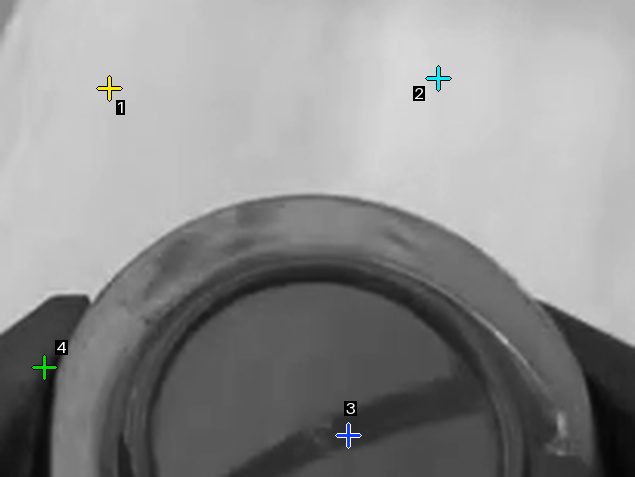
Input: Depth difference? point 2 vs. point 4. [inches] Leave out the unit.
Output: 7.1
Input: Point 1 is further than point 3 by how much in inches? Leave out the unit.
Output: 7.4
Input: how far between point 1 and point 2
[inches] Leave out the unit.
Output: 3.5
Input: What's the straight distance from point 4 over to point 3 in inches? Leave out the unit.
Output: 1.0
